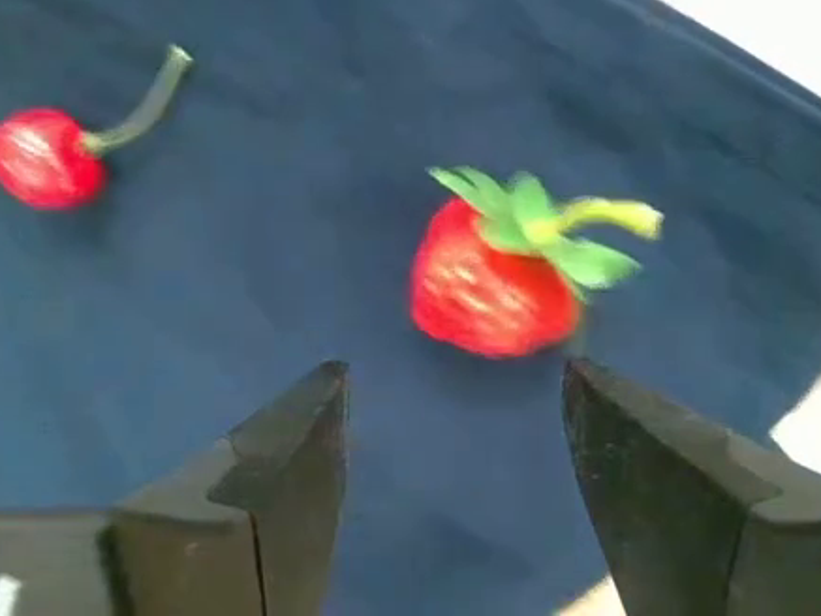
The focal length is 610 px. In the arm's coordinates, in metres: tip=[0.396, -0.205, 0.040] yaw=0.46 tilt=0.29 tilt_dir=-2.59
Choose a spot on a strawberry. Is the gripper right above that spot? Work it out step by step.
Strawberry: pixel (493, 288)
Where the gripper would land: (477, 351)
Gap right in the picture ≈ 0.003 m
Gap up in the picture ≈ 0.014 m
Picture right, in the arm's axes = (cos(yaw), sin(yaw)) = (cos(0.46), sin(0.46)) = (0.896, 0.444)
Picture up, in the arm's axes = (-sin(yaw), cos(yaw)) = (-0.444, 0.896)
Move = gap right · picture right + gap up · picture up = 0.003 · (0.896, 0.444) + 0.014 · (-0.444, 0.896) = (-0.004, 0.014) m
New position = tip + move = (0.396, -0.205) + (-0.004, 0.014) = (0.392, -0.191) m
Distance to move = √((-0.004)² + 0.014²) = 0.015 m
Lined up (within 0.02 m)? 0.015 < 0.02, so yes
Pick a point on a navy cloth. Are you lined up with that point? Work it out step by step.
Navy cloth: pixel (263, 222)
Where the gripper would land: (477, 351)
Gap right in the picture ≈ -0.056 m
Gap up in the picture ≈ 0.015 m
Picture right, in the arm's axes = (cos(yaw), sin(yaw)) = (cos(0.46), sin(0.46)) = (0.896, 0.444)
Picture up, in the arm's axes = (-sin(yaw), cos(yaw)) = (-0.444, 0.896)
Move = gap right · picture right + gap up · picture up = -0.056 · (0.896, 0.444) + 0.015 · (-0.444, 0.896) = (-0.057, -0.011) m
New position = tip + move = (0.396, -0.205) + (-0.057, -0.011) = (0.339, -0.216) m
Distance to move = √((-0.057)² + (-0.011)²) = 0.058 m
Lined up (within 0.02 m)? 0.058 ≥ 0.02, so no
